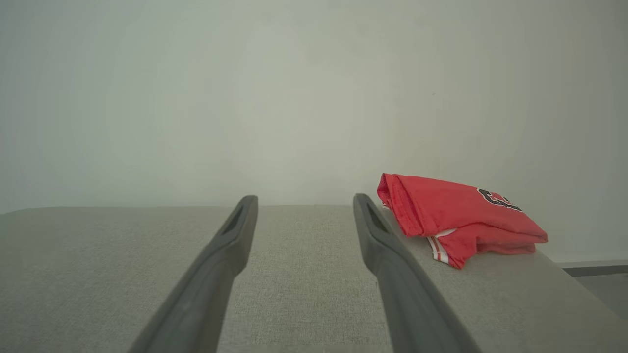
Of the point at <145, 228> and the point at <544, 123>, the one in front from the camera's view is the point at <145, 228>.
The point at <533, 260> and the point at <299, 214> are 35.7 centimetres apart.
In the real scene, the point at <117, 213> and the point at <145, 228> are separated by 11.2 centimetres, point to point.
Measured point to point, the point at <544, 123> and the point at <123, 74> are 97.8 centimetres apart.
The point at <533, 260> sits 32.6 centimetres from the camera.
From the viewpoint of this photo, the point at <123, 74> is 53.0 centimetres away.
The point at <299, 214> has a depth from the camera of 43.6 centimetres.
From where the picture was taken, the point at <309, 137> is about 57.4 centimetres away.
